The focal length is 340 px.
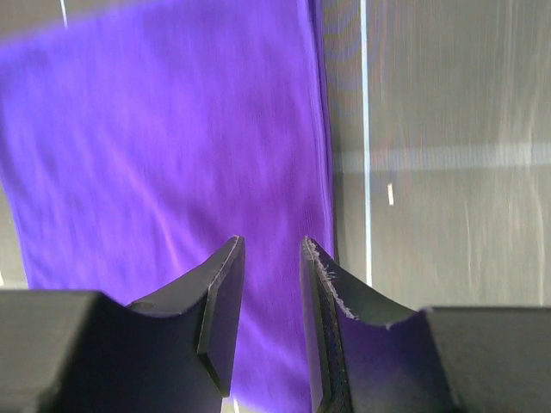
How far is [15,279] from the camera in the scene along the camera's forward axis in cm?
32.8

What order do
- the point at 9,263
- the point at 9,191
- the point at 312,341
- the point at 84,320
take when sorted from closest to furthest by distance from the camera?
the point at 84,320 < the point at 312,341 < the point at 9,191 < the point at 9,263

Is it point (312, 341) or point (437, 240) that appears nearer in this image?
point (312, 341)

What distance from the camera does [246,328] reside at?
0.789 ft

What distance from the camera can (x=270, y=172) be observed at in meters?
0.21

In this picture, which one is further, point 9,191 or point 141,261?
point 9,191

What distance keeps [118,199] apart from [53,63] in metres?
0.12

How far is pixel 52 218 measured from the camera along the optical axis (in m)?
0.29

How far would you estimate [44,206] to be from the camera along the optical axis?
0.29m

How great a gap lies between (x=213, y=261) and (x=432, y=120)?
142 millimetres

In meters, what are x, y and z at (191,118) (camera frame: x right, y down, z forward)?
(-0.057, -0.059, 0.225)

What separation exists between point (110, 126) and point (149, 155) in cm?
4.0

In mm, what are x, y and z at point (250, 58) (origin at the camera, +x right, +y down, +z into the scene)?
(-16, -90, 204)

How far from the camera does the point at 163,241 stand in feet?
0.83

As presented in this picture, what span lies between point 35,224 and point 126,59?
0.17m

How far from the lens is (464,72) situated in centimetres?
17.2

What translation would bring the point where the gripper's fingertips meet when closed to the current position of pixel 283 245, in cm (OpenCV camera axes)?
(0.7, 0.8, 6.9)

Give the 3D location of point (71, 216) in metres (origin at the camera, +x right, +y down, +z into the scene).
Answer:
(-0.173, 0.009, 0.280)

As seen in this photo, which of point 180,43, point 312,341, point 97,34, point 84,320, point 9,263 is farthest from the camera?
point 9,263

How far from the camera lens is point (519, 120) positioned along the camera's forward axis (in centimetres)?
16.8

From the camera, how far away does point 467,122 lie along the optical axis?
0.18 meters

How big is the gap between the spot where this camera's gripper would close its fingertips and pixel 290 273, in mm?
77

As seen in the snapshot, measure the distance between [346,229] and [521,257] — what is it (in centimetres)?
9.4

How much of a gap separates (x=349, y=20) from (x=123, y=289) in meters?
0.26

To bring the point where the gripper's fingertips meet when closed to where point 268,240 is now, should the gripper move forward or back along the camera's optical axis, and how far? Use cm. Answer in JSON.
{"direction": "forward", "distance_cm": 7.2}

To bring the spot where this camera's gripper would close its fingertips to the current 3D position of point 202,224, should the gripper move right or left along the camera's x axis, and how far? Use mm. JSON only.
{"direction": "left", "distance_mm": 49}
